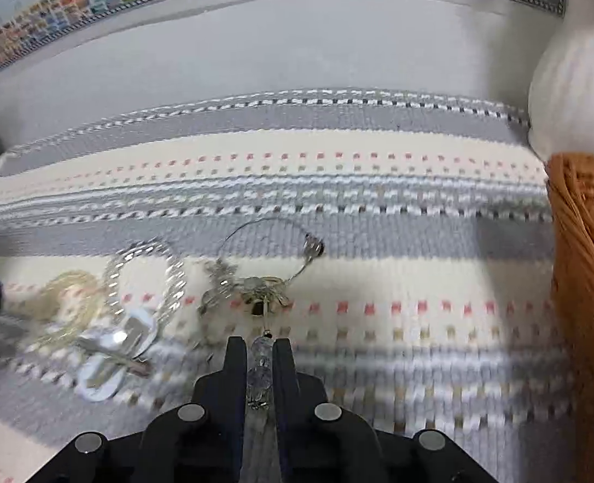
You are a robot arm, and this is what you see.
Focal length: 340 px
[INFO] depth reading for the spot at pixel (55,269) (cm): 18.9
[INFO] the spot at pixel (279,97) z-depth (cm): 28.3
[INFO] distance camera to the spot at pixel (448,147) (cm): 23.6
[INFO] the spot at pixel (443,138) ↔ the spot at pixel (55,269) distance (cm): 30.7
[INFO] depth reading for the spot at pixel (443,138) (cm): 24.3
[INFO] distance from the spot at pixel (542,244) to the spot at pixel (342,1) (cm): 24.6
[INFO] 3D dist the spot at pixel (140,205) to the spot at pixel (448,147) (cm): 23.5
